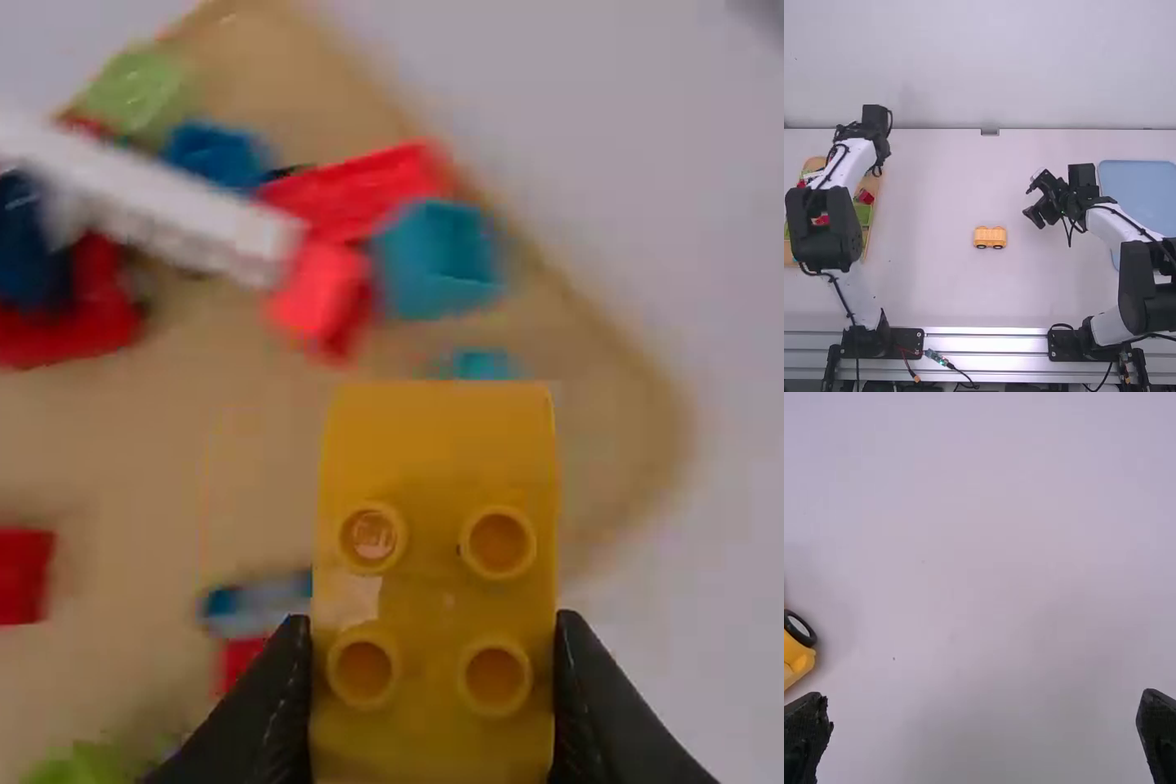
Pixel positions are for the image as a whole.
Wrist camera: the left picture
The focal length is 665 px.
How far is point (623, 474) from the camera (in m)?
0.223
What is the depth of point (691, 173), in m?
0.245
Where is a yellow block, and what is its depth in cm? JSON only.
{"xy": [437, 579], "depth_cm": 8.7}
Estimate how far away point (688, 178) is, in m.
0.244
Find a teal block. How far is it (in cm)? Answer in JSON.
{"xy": [437, 259], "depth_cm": 22.1}
